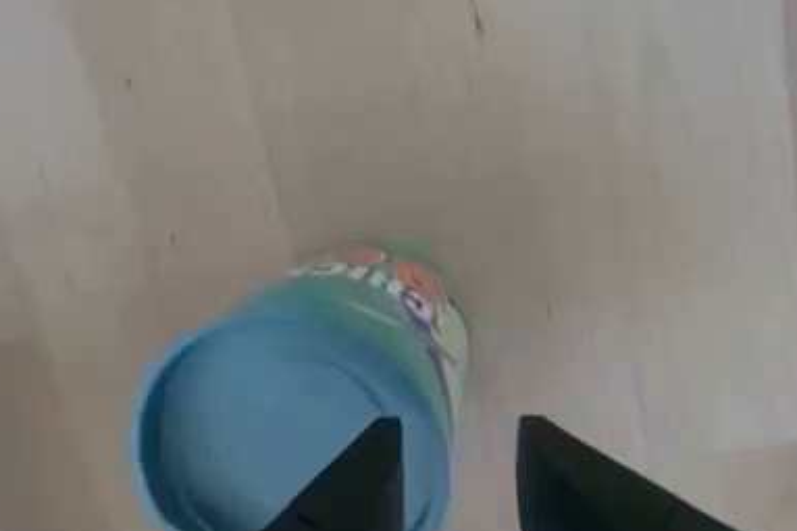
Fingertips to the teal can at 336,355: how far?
approx 3.3 centimeters
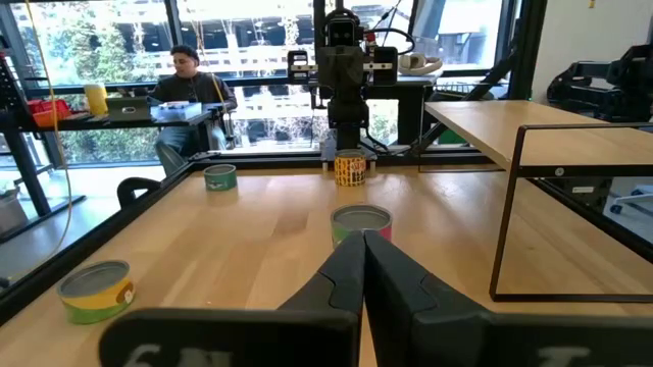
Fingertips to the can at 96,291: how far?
approx 33.8 centimeters
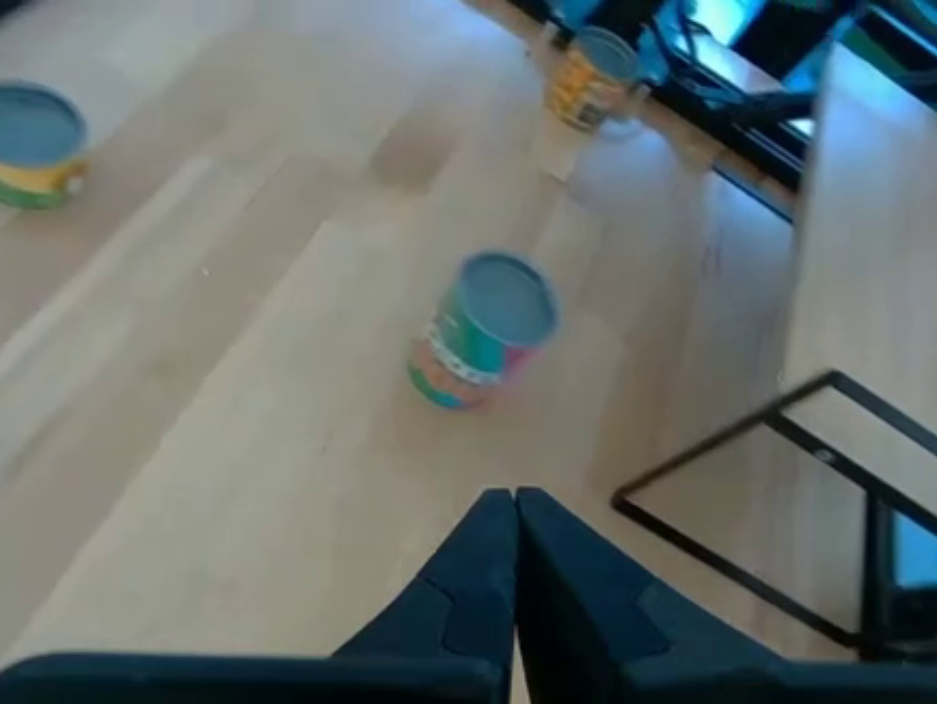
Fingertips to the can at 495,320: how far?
approx 29.0 centimeters
